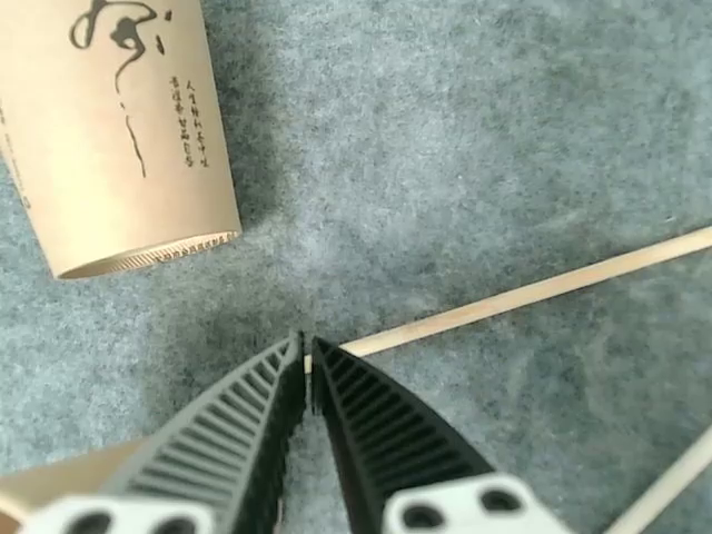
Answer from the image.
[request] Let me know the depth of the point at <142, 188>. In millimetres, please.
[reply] 115 millimetres
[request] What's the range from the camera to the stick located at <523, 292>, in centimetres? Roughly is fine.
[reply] 15 centimetres
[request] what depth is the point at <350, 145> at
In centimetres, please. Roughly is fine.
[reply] 16 centimetres
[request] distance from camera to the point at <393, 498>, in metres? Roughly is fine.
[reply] 0.07 metres
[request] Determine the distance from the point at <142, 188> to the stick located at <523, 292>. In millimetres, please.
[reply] 105 millimetres
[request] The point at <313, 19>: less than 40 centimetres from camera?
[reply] yes
